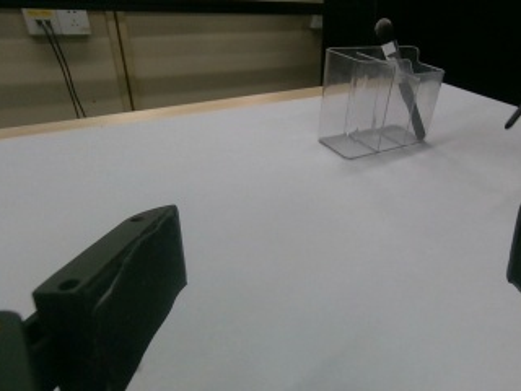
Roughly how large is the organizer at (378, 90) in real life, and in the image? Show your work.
Physical size ~ 11.5 cm
Edge pixels: (381, 49), (381, 150)
Size in pixels = 150 - 49 = 101 px
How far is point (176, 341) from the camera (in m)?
0.178
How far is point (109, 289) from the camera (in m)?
0.060
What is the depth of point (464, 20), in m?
1.001
